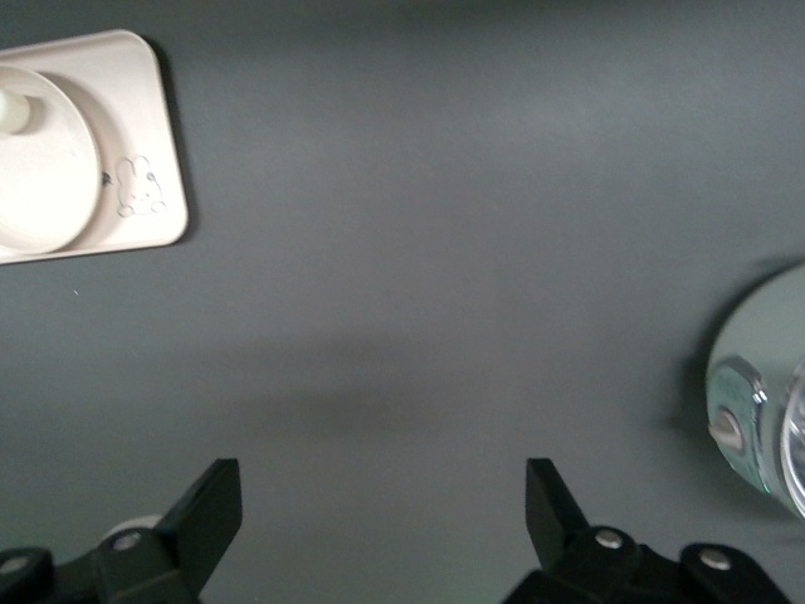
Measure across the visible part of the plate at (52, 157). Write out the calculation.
Actual size ≈ 18.6 cm
Edges: (50, 82), (50, 251)
Apparent size = 251 − 82 = 169 px
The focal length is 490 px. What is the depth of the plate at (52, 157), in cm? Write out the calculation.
Depth = focal length × actual size / apparent size = 490 × 18.6 / 169 = 53.9 cm
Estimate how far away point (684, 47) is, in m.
0.45
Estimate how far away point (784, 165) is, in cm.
46.1
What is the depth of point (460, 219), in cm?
50.9
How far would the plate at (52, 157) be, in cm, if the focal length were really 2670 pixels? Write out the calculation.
Depth = focal length × actual size / apparent size = 2670 × 18.6 / 169 = 293.9 cm
